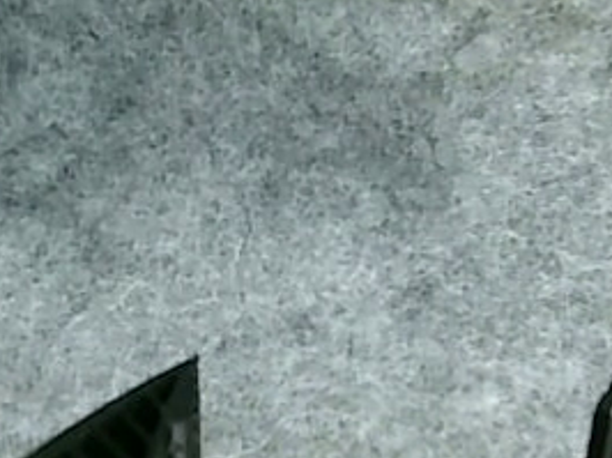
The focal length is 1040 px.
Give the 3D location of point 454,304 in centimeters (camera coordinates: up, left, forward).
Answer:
(-1.0, -2.0, 14.2)

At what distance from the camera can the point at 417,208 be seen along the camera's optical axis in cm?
13.8

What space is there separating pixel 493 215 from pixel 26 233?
0.062m

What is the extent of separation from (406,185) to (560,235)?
0.022 meters

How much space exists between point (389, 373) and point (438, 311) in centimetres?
1.1

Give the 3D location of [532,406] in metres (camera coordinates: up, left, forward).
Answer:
(-0.024, -0.031, 0.146)

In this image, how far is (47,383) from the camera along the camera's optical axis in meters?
0.140

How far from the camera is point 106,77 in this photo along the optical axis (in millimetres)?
133

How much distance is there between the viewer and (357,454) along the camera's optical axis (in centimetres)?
14.5

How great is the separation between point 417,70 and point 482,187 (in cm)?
1.8

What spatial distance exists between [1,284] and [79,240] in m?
0.012

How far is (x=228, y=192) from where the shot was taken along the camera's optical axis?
136 millimetres

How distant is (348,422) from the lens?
144mm

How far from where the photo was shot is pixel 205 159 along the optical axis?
136mm

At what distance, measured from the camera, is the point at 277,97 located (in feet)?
0.442

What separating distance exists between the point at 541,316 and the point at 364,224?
0.090 feet

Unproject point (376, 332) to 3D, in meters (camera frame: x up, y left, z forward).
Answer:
(-0.014, -0.009, 0.142)

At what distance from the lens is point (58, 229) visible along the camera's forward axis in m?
0.136
